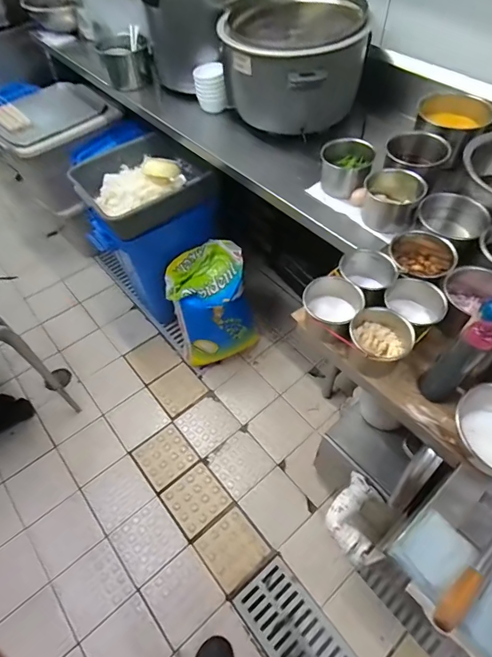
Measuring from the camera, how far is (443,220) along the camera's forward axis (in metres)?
0.963

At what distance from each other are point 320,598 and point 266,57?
156.9 centimetres

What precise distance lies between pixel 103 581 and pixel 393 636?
0.913 meters

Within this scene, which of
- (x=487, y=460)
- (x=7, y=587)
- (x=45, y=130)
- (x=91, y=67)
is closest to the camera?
(x=487, y=460)

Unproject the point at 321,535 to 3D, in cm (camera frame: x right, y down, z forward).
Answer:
(25.3, 69.4, 133.5)

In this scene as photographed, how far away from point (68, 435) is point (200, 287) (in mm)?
808

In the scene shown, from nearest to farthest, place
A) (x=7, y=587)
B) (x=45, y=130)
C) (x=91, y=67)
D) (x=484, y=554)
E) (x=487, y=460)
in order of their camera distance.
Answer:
(x=484, y=554) < (x=487, y=460) < (x=7, y=587) < (x=91, y=67) < (x=45, y=130)

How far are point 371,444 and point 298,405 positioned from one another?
1.545 feet

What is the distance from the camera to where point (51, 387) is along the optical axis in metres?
1.655

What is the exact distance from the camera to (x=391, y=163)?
1.018m

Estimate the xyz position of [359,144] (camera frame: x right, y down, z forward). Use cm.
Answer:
(28.6, -46.3, 100.1)

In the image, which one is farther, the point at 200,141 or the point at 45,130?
the point at 45,130

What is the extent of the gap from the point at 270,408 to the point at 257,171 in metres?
0.939

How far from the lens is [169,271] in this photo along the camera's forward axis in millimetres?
1497

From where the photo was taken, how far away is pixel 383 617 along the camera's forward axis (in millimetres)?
1212

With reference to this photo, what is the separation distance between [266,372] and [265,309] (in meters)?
0.421

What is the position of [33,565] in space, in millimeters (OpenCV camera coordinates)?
(-706, 788, 1320)

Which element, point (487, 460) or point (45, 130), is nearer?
point (487, 460)

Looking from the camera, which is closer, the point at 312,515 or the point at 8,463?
the point at 312,515

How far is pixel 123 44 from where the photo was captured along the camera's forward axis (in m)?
1.465

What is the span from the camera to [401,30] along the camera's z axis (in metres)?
1.175

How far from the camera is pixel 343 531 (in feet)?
3.532

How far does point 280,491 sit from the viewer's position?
56.77 inches
